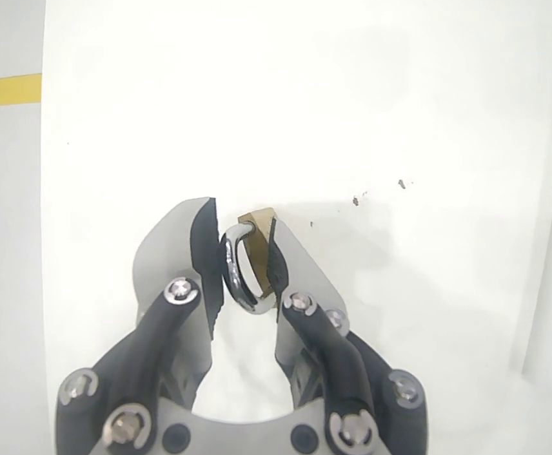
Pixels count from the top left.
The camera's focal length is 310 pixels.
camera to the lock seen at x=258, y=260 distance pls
11.6 cm or so.
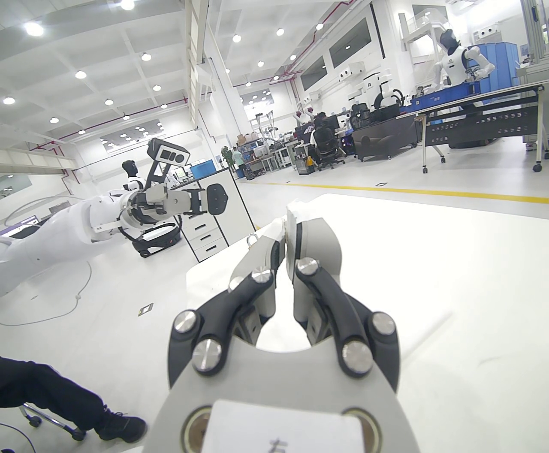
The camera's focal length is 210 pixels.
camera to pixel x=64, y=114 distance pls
457.8 cm or so.
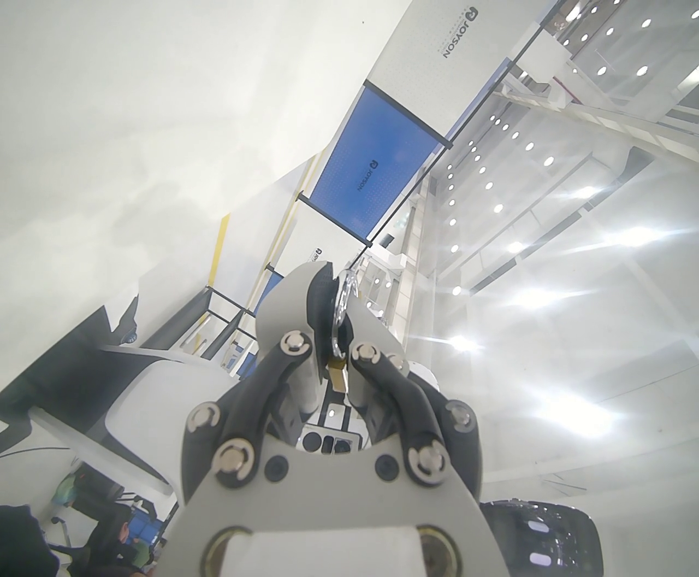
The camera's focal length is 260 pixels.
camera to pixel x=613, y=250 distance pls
438.3 cm or so.
